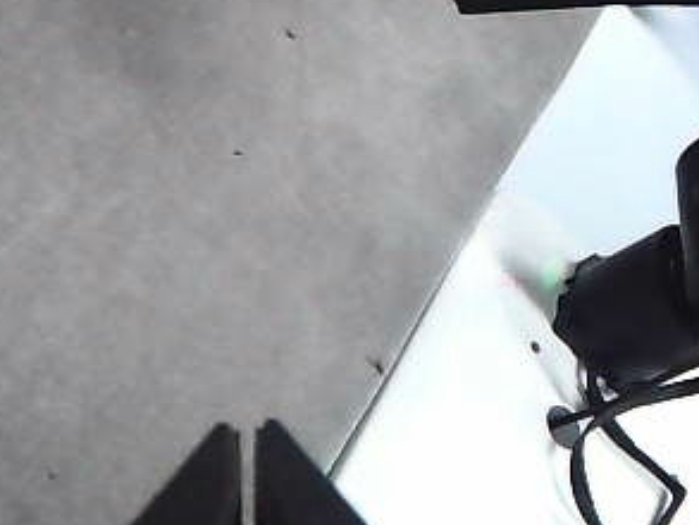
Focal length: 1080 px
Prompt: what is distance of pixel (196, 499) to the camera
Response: about 10.2 centimeters

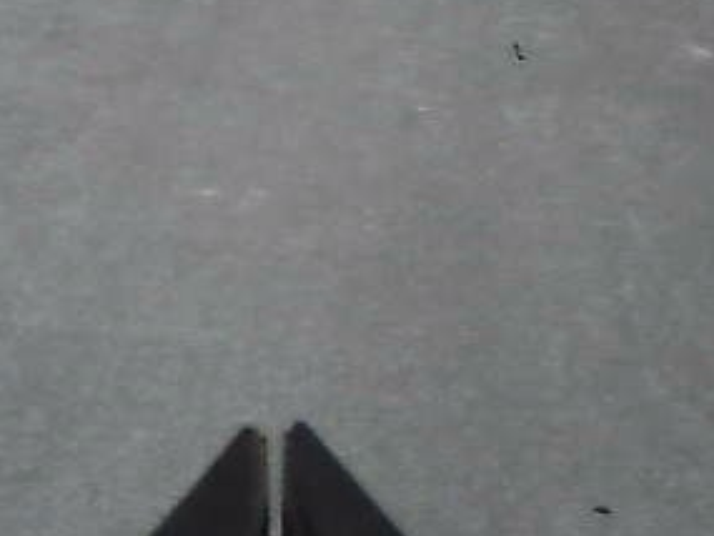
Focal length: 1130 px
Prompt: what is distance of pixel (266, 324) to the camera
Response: about 32.0 centimeters

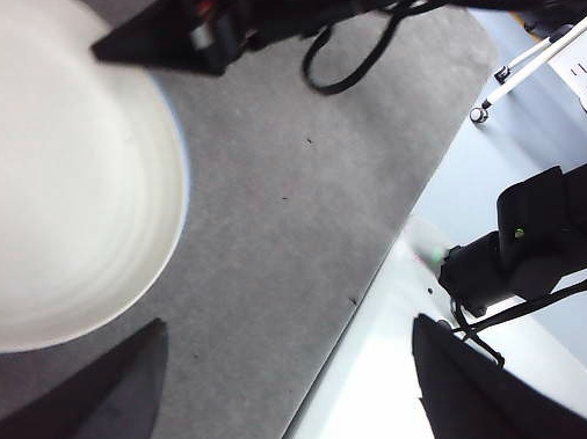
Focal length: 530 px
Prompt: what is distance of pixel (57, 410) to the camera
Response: about 8.3 centimeters

